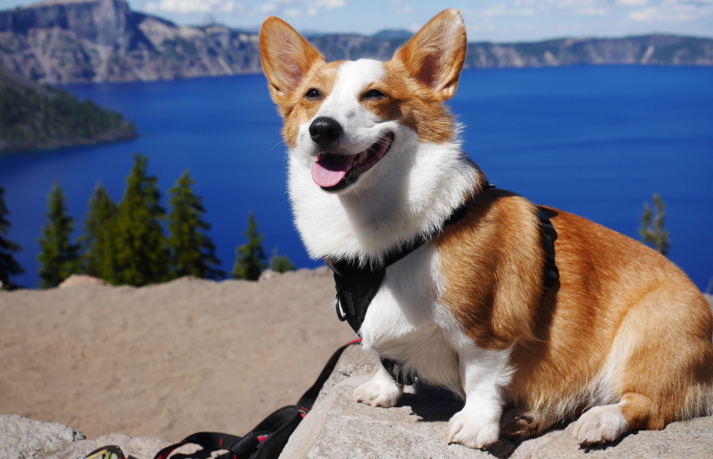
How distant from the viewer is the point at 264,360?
30.1ft

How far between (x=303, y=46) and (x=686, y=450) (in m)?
3.22

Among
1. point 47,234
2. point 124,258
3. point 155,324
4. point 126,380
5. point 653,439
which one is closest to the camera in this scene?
point 653,439

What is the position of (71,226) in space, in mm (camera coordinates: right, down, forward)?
(-23818, -289, 40875)

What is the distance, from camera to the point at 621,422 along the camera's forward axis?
2715 mm

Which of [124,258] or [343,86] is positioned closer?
[343,86]

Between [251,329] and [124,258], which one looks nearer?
[251,329]

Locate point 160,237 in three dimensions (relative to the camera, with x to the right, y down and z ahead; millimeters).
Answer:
(-13140, 521, 32781)

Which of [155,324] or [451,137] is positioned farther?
[155,324]

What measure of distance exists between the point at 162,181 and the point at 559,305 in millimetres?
84145

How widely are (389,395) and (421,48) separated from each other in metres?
2.25

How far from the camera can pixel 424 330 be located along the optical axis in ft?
8.80

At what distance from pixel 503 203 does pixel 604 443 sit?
1446 millimetres

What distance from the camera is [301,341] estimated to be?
966 cm

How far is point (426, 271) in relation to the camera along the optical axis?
2.62 m

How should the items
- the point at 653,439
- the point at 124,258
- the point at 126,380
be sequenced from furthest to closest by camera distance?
the point at 124,258
the point at 126,380
the point at 653,439

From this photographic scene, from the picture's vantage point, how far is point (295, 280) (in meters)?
12.4

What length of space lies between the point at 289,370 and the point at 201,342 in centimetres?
208

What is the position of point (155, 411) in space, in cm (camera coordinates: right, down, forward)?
(-324, 292, 788)

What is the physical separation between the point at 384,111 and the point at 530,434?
212 cm

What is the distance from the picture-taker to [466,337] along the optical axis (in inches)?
105

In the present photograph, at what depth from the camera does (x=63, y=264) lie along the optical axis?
3853cm

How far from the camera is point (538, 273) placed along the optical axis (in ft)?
9.36
